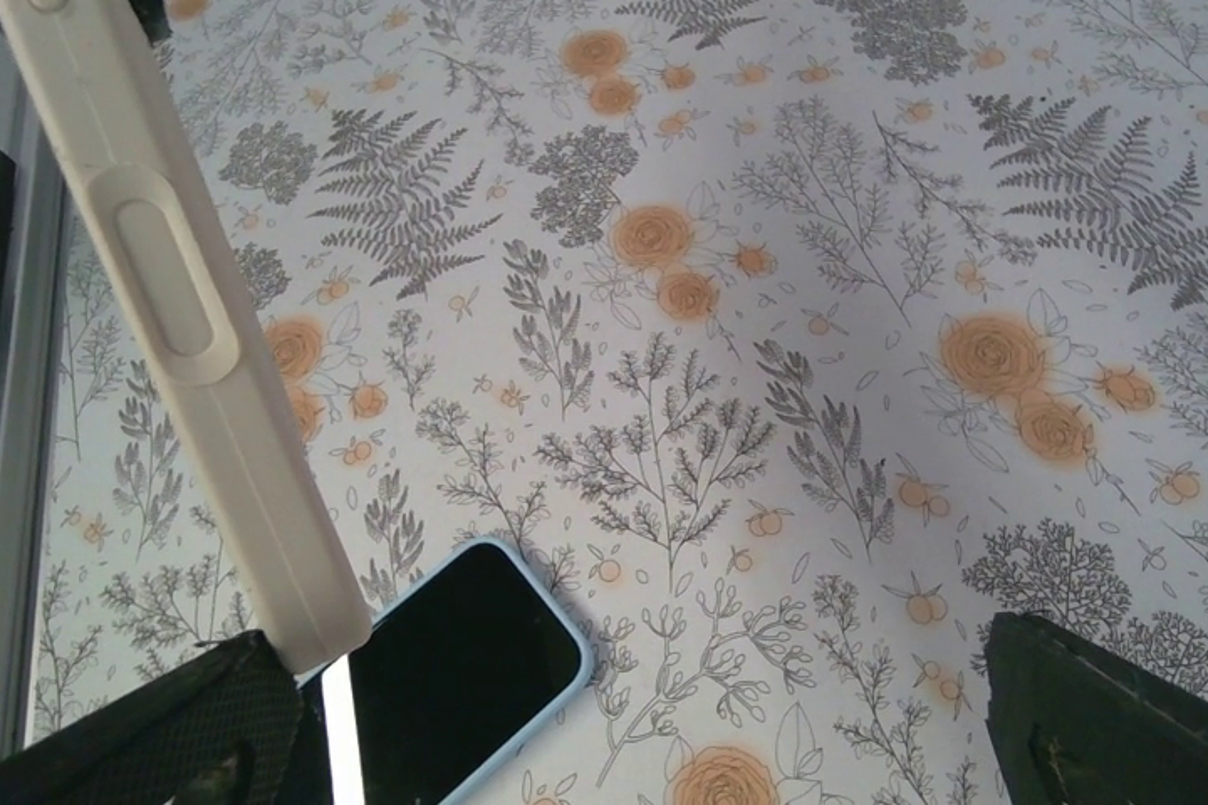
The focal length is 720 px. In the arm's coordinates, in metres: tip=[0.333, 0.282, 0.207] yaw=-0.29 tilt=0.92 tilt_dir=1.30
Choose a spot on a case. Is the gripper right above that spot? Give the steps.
Case: pixel (187, 336)
Going straight down, the gripper lands at: (672, 739)
Gap right in the image ≈ -0.054 m
Gap up in the image ≈ 0.034 m
Image right, in the arm's axes = (cos(yaw), sin(yaw)) = (cos(-0.29), sin(-0.29)) = (0.958, -0.286)
Image up, in the arm's axes = (-sin(yaw), cos(yaw)) = (0.286, 0.958)
Move = gap right × image right + gap up × image up = -0.054 × (0.958, -0.286) + 0.034 × (0.286, 0.958) = (-0.042, 0.048) m
Goal = tip + move = (0.333, 0.282) + (-0.042, 0.048) = (0.291, 0.330) m
Distance to move = √((-0.042)² + 0.048²) = 0.064 m
Lined up (within 0.02 m)? 0.064 ≥ 0.02, so no
